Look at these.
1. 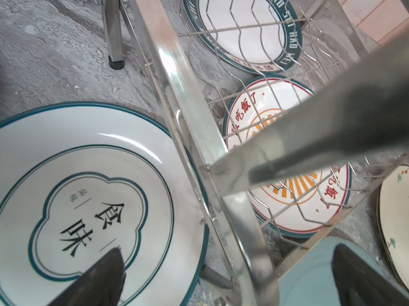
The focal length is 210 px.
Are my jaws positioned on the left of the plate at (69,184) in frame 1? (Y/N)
N
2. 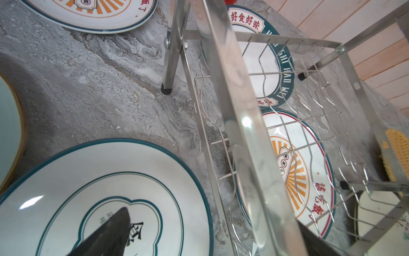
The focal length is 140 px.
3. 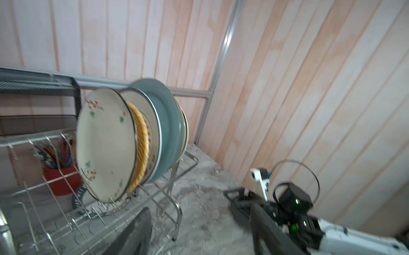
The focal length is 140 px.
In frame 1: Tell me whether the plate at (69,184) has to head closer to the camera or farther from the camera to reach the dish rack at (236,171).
closer
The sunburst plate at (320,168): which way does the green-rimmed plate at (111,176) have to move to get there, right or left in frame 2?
right
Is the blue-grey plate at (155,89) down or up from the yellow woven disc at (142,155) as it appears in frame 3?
up
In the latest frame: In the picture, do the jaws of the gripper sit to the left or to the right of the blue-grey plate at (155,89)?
right
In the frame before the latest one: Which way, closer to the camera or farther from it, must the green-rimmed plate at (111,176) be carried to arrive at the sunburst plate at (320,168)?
farther
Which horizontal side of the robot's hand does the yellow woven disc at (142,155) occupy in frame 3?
left
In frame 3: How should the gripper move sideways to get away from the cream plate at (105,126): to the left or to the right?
right
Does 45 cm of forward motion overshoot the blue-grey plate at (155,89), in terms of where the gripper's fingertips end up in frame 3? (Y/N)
Y
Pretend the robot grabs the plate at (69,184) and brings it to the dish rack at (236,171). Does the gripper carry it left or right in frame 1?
right
